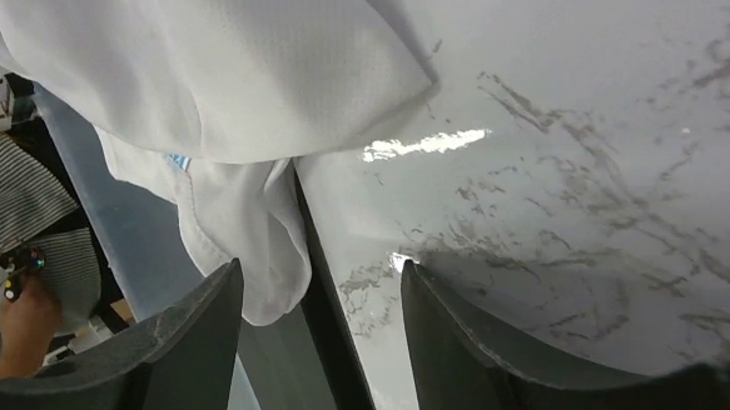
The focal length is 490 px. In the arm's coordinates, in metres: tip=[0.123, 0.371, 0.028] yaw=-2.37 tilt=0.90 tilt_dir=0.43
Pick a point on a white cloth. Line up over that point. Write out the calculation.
White cloth: at (192, 29)
Going straight down, the gripper lands at: (374, 245)
Gap right in the image ~ -0.037 m
Gap up in the image ~ 0.068 m
Image right, in the arm's axes = (cos(yaw), sin(yaw)) = (cos(-2.37), sin(-2.37)) = (-0.717, -0.697)
Image up, in the arm's axes = (-sin(yaw), cos(yaw)) = (0.697, -0.717)
Move = gap right * image right + gap up * image up = -0.037 * (-0.717, -0.697) + 0.068 * (0.697, -0.717) = (0.074, -0.023) m
Goal = tip + move = (0.123, 0.371) + (0.074, -0.023) = (0.197, 0.348) m
Length of the move = sqrt(0.074**2 + (-0.023)**2) = 0.077 m
Lined up before the move (within 0.02 m)? 0.077 >= 0.02, so no
